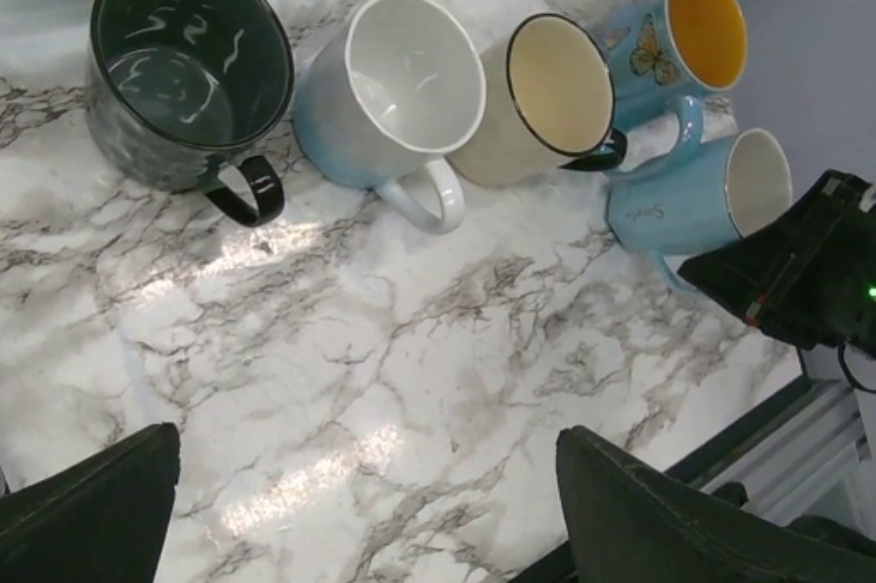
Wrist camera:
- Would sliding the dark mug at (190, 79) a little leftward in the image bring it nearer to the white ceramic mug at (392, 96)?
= no
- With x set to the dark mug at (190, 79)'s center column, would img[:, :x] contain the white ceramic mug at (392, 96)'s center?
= no
